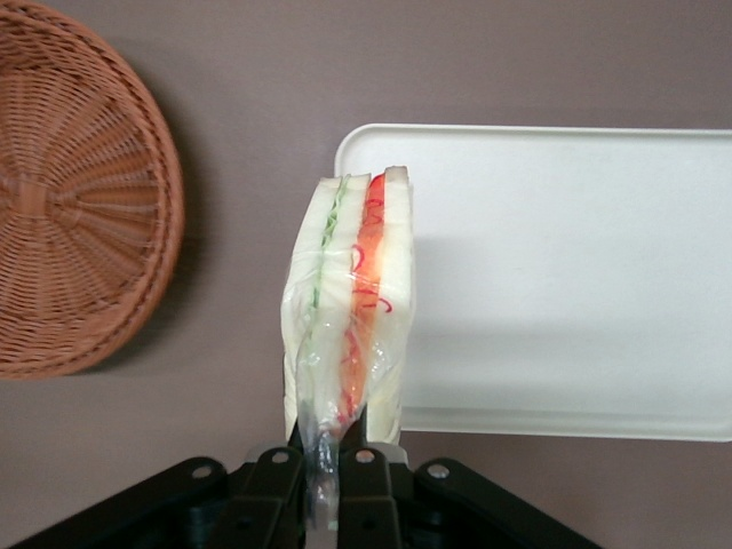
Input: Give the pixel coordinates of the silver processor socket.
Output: Not in view
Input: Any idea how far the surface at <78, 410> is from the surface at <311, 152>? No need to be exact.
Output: 0.33 m
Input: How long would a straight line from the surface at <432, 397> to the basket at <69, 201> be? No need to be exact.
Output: 0.36 m
